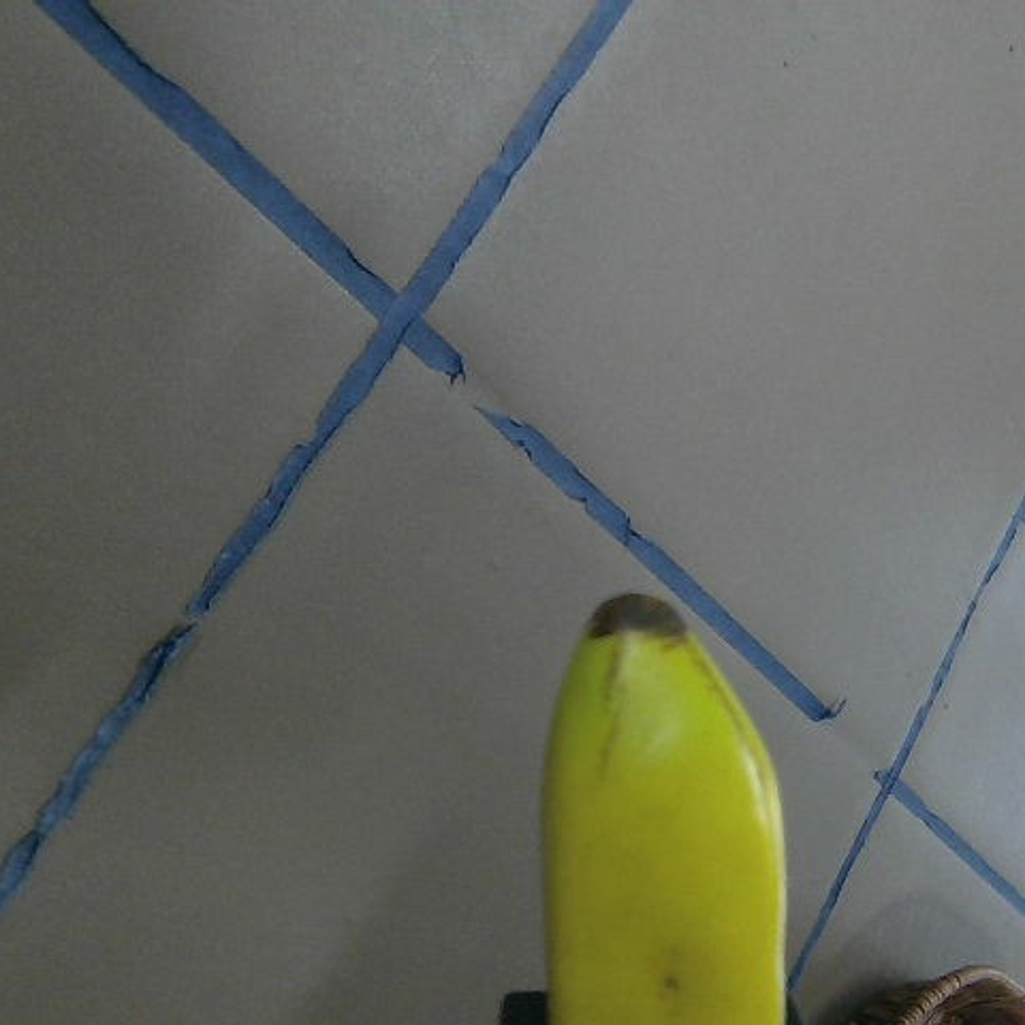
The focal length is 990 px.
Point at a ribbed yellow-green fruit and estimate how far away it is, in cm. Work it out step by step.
Pixel: (667, 897)
Endpoints: (543, 810), (780, 810)
Span in pixels = 780 - 543 = 237 px
Real span ≈ 3.2 cm
Depth = focal length × real span / span in pixels = 990 × 3.2 / 237 = 13.4 cm
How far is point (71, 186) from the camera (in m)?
0.235
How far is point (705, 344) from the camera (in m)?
0.355
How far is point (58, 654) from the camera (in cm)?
24.9
